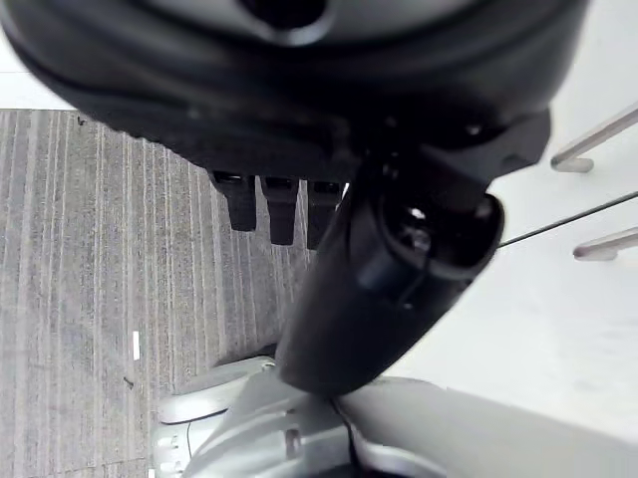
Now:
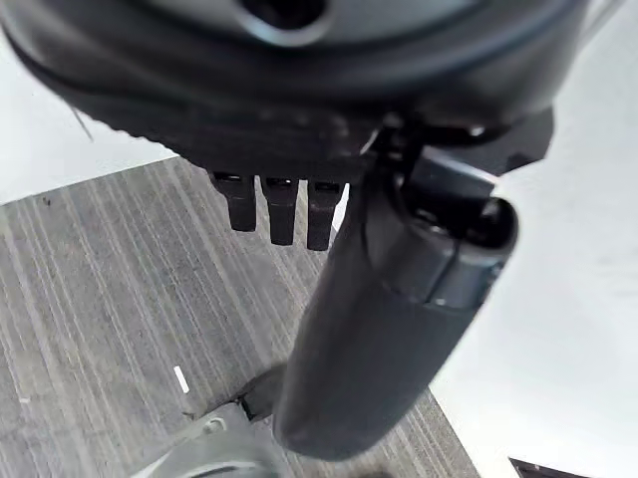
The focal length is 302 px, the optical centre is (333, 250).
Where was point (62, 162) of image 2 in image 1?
hidden
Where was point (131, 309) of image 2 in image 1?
[116, 257]
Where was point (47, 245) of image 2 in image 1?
[63, 165]
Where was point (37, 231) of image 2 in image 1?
[59, 148]
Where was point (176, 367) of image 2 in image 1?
[136, 332]
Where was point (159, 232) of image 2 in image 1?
[172, 190]
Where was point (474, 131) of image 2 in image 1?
on the gripper
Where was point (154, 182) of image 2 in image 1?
hidden
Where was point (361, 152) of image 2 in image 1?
on the gripper
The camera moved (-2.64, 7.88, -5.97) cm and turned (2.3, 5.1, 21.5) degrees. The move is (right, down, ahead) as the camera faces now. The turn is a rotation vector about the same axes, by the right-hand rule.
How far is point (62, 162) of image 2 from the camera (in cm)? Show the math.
Same point in image 1: hidden, so can't triangulate
Depth ~ 58.1 cm
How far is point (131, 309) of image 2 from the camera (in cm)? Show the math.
Same point in image 1: (116, 257)
Lens distortion: small
Corrected for the turn = (116, 257) rotated by (-2.3, -5.1, -21.5) degrees = (93, 360)
Disparity in y = 360 - 309 = 51 px
Pixels from centre = 360 - 250 = 110 px
Depth = (focal length * move down - pixels from centre * move ahead) / disparity = (302 * 7.88 - 110 * (-5.97)) / 51 = (2379.76 - (-656.7)) / 51 = 3036.46 / 51 = 59.5 cm
